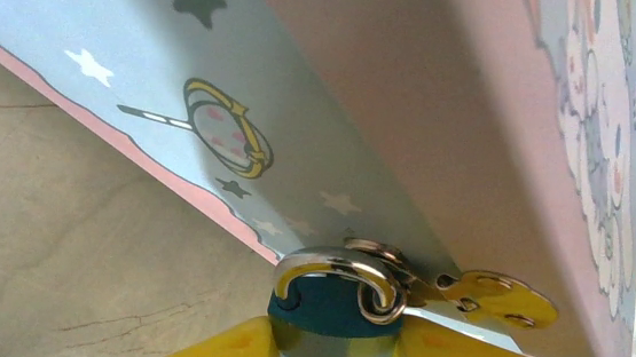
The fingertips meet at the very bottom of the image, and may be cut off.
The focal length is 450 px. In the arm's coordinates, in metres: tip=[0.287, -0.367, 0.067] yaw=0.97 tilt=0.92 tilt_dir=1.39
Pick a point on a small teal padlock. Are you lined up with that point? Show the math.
Small teal padlock: pixel (337, 302)
Spot straight below the gripper: (336, 343)
Gap right in the picture: about -0.008 m
Gap up in the picture: about 0.013 m
Picture right, in the arm's axes = (cos(yaw), sin(yaw)) = (cos(0.97), sin(0.97)) = (0.565, 0.825)
Picture up, in the arm's axes = (-sin(yaw), cos(yaw)) = (-0.825, 0.565)
Move = gap right * picture right + gap up * picture up = -0.008 * (0.565, 0.825) + 0.013 * (-0.825, 0.565) = (-0.015, 0.001) m
Target = tip + move = (0.287, -0.367) + (-0.015, 0.001) = (0.272, -0.366) m
Length of the move = sqrt((-0.015)^2 + 0.001^2) = 0.015 m
Lined up (within 0.02 m)? 0.015 < 0.02, so yes
